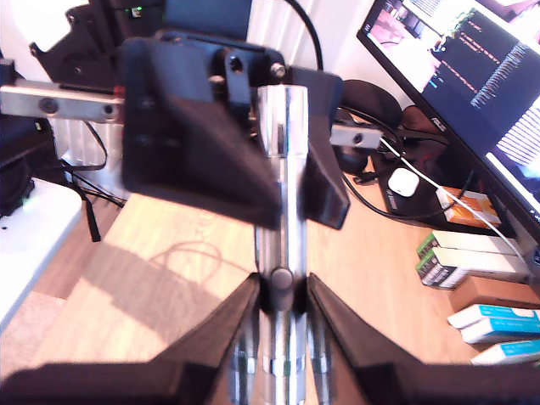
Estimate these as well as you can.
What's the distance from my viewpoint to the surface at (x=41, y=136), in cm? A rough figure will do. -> 40 centimetres
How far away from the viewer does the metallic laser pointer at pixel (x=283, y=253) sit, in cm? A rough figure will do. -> 12 centimetres
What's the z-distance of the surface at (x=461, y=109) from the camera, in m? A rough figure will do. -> 0.60 metres
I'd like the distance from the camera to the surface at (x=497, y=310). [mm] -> 500 millimetres
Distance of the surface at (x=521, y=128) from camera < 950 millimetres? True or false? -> true
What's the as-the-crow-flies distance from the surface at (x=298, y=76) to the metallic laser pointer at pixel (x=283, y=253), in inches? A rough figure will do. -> 3 inches
